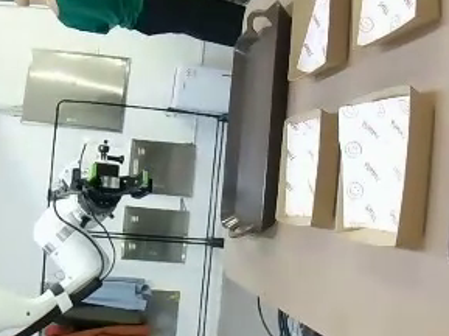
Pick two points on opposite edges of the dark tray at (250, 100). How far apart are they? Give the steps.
Physical size: about 40.6 cm
Opposite edges: (247, 233), (266, 10)
Size in the image = sqrt((266 - 247)^2 + (233 - 10)^2) = 224 px
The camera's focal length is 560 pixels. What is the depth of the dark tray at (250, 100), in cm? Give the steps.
Depth = focal length * physical size / size in the image = 560 * 40.6 / 224 = 101.5 cm
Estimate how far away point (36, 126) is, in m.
4.014
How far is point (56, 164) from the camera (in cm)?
406.8
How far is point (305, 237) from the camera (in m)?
0.748
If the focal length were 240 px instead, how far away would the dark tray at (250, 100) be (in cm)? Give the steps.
Depth = focal length * physical size / size in the image = 240 * 40.6 / 224 = 43.5 cm
